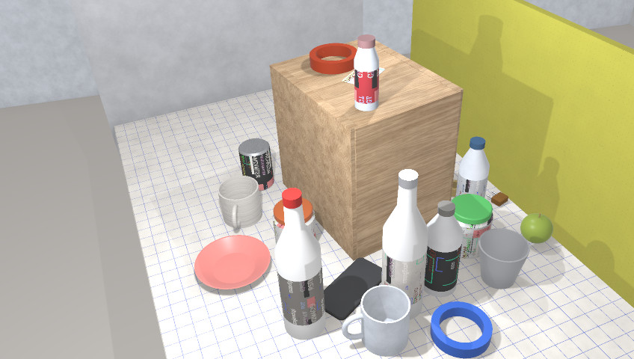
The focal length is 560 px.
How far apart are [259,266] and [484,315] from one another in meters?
0.443

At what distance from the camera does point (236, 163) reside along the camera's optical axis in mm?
1454

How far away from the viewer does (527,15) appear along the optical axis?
1.352 m

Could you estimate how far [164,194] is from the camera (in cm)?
136.2

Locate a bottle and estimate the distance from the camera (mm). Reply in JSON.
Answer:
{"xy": [442, 251], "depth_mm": 987}

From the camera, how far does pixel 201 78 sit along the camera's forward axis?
5.472 ft

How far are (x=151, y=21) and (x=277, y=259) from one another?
92.3 cm

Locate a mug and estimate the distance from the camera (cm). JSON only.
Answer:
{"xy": [241, 208], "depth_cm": 121.4}

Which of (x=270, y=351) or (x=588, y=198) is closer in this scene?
(x=270, y=351)

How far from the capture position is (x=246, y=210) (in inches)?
48.10

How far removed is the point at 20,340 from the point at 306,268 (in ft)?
5.248

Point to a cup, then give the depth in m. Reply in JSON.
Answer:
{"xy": [504, 250], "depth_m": 1.092}

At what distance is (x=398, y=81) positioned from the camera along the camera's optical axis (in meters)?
1.092

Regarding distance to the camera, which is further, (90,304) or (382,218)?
(90,304)

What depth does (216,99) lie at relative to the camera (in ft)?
5.655

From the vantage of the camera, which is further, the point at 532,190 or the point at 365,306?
the point at 532,190

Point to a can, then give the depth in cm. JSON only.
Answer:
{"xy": [256, 161], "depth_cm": 129.7}

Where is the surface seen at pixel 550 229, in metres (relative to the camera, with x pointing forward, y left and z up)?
(1.126, -0.470, -0.100)

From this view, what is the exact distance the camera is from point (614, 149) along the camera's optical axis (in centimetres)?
121.4

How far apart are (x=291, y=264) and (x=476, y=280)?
408 millimetres

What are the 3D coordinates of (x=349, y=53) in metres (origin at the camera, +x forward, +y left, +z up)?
(1.179, -0.069, 0.266)
